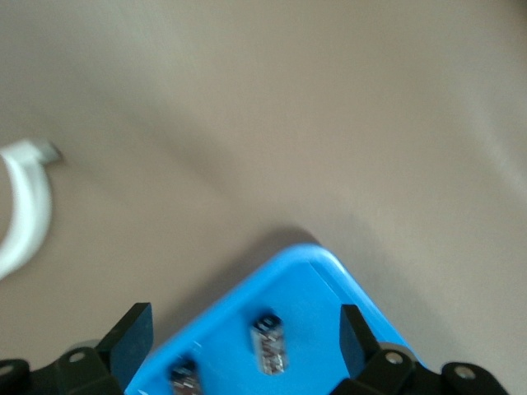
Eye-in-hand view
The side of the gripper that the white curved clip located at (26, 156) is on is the left.
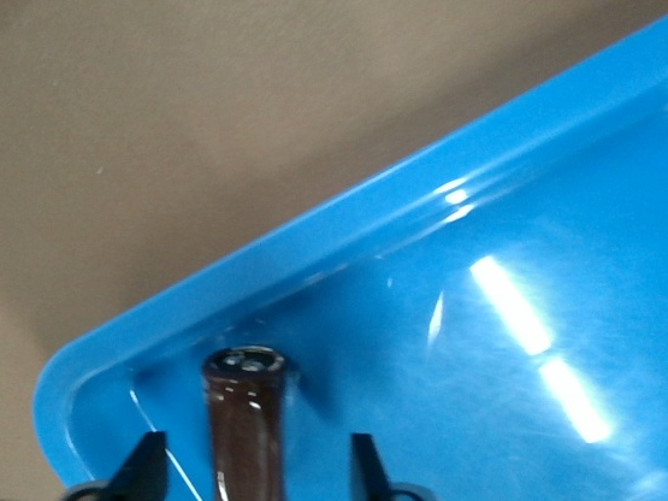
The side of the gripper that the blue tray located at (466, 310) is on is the right.
